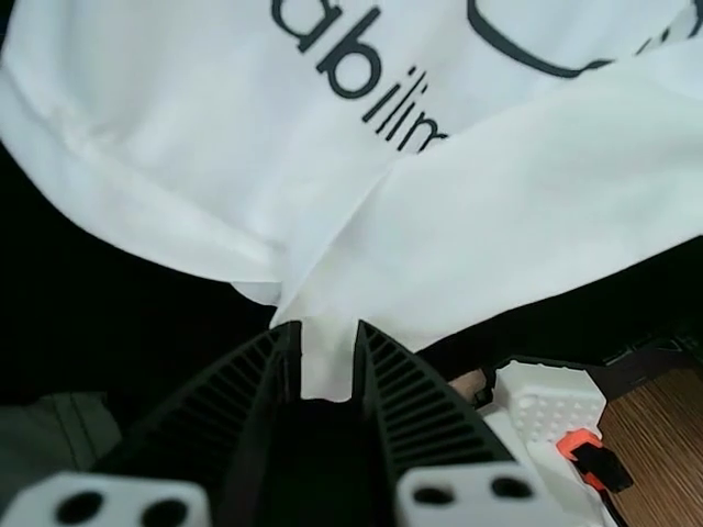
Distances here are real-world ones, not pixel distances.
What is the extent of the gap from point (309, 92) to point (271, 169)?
0.027 meters

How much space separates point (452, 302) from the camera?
0.611 feet

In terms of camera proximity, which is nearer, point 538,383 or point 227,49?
point 227,49

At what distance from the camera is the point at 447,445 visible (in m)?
0.105

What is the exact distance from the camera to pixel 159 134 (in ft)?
0.496

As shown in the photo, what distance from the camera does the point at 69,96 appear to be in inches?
5.65

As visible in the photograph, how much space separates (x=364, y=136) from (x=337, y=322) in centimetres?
6.8

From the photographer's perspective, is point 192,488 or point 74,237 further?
point 74,237

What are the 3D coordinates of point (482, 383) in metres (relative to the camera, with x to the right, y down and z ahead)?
(0.058, 0.054, 0.217)

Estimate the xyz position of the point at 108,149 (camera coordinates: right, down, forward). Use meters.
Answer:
(-0.073, -0.033, 0.151)

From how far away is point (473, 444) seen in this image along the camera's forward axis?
4.22 inches

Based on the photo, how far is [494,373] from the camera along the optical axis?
20.8 cm

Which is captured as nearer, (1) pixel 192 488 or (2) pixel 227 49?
(1) pixel 192 488

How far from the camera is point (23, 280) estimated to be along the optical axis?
166 mm

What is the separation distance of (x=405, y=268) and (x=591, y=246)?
2.75 inches

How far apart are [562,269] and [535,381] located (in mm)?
48

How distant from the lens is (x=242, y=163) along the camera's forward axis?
0.524ft

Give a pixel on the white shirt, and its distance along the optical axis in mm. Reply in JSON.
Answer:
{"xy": [494, 198], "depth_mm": 173}
